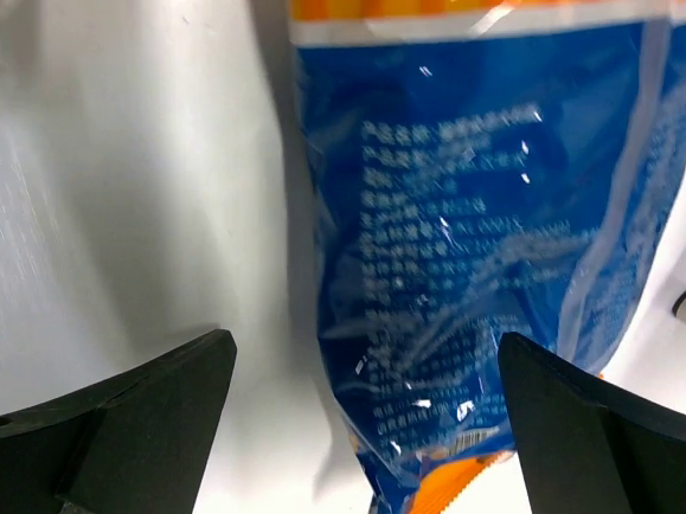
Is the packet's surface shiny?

Yes, its surface is glossy and reflects bright glints of light.

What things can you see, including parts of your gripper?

A blue and orange packet, two black gripper fingers, a pale surface, and part of a small dark object at the right edge.

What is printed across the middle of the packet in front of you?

It has many lines of small, pale print that are too blurry to read.

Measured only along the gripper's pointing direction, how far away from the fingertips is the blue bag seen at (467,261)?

0.8 centimeters or so.

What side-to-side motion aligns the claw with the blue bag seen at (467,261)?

Roughly 3.0 centimeters right.

